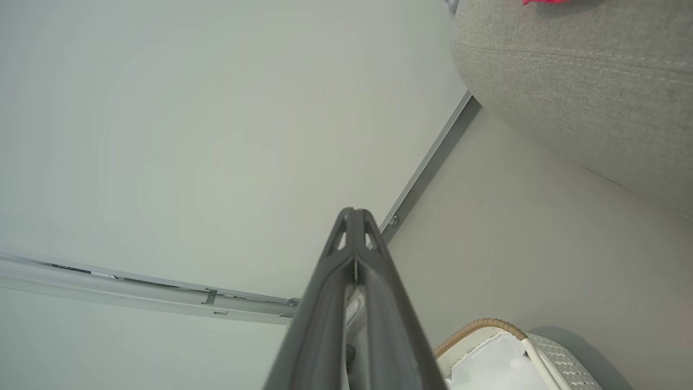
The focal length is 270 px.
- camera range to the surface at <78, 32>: 44.8 centimeters
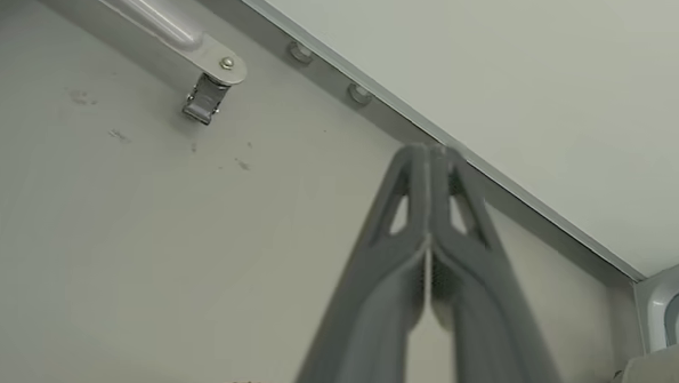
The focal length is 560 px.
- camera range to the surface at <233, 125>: 67.3 centimeters
